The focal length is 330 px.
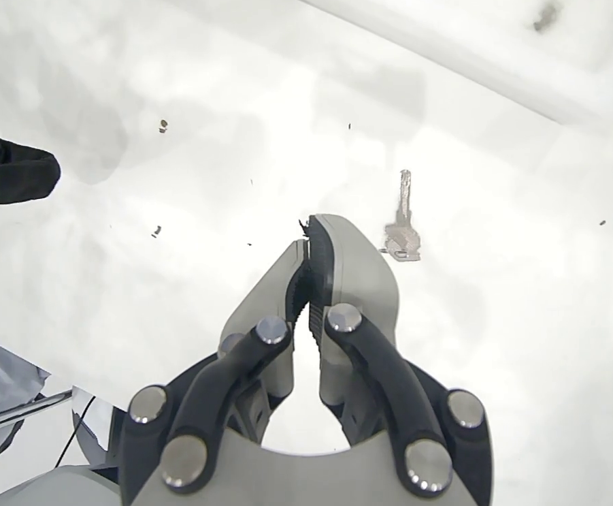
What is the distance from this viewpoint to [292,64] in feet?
0.663

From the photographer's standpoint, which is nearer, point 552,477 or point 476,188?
point 476,188

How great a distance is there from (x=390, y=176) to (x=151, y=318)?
235 mm

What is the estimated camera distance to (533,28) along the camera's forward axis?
0.144m

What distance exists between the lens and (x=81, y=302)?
0.995 feet

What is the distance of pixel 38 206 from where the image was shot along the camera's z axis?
27.8cm

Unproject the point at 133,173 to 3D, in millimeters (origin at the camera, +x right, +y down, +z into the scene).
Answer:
(-135, -61, 250)

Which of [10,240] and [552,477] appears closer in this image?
[552,477]

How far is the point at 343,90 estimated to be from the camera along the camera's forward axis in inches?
7.94

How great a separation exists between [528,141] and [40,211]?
38.0 centimetres

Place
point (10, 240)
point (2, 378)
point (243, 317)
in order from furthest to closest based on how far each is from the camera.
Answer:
point (2, 378), point (10, 240), point (243, 317)

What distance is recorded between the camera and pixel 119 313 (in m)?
0.298

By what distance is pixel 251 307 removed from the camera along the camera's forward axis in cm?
9.7

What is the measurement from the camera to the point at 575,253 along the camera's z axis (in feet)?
0.672

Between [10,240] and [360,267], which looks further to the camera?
[10,240]

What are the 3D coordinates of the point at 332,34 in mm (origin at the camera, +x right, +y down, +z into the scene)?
(14, -134, 192)

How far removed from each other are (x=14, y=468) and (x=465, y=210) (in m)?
1.633

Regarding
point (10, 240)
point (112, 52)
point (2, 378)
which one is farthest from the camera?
point (2, 378)

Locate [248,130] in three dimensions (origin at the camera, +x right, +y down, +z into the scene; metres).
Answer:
(-0.042, -0.083, 0.222)

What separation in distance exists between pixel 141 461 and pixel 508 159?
228 mm

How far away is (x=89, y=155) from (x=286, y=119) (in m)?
0.162

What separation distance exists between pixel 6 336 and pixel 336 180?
386mm

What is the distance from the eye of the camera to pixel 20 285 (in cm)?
31.3
